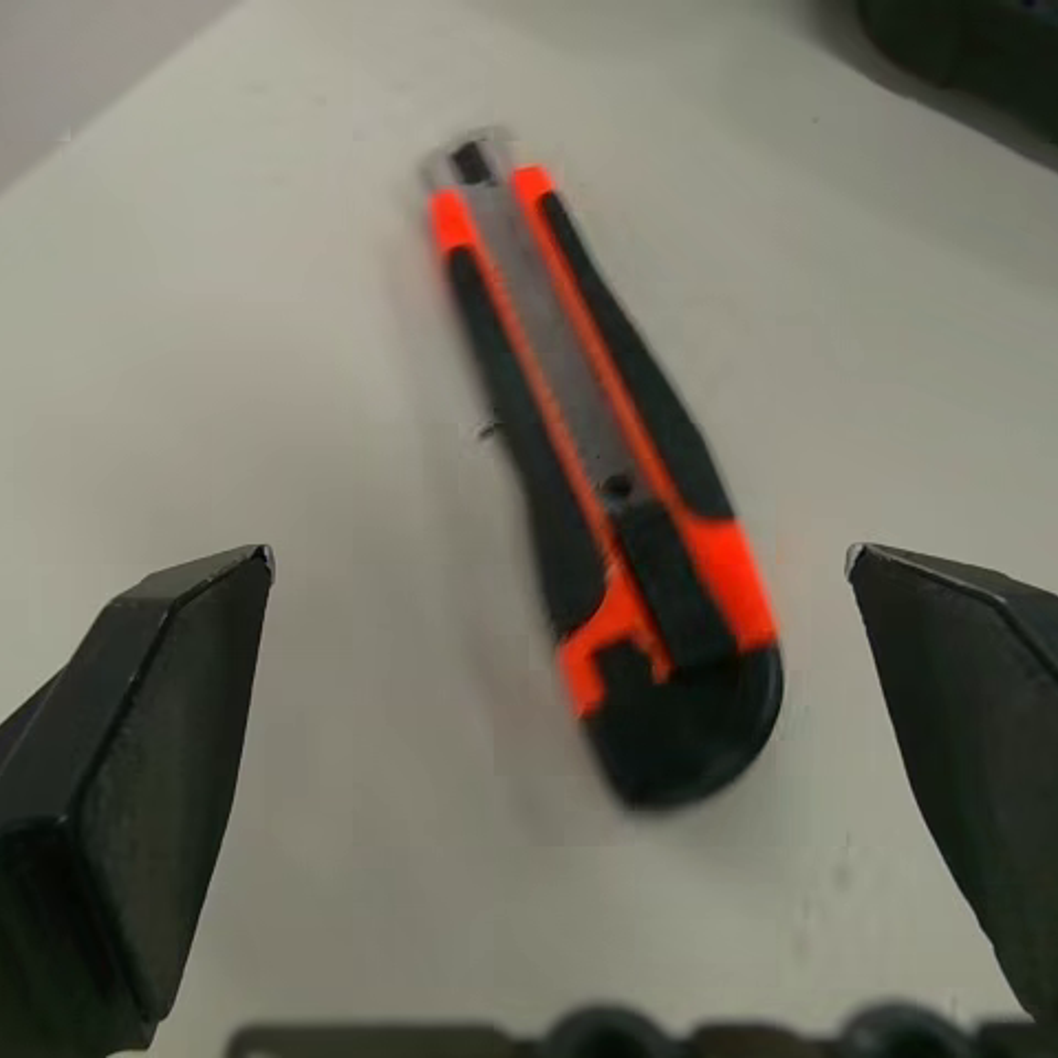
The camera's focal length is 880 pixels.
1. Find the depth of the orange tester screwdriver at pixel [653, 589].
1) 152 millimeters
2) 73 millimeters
1)
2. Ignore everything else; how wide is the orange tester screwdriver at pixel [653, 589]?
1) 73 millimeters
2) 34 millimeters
2)
